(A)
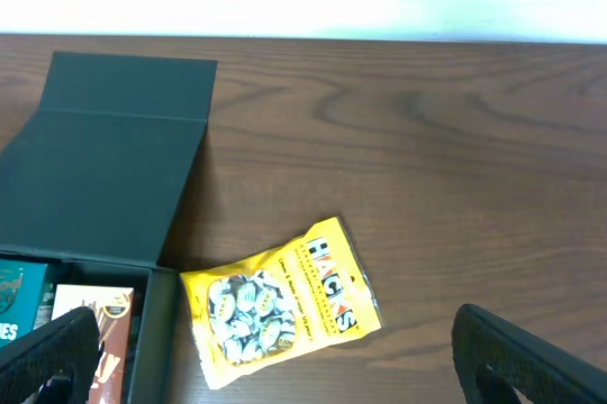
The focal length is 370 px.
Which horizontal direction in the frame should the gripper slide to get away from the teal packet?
right

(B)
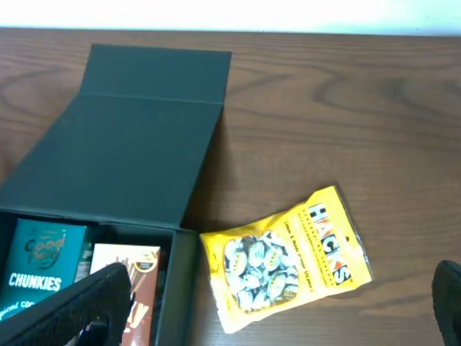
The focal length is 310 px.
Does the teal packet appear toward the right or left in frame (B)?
left

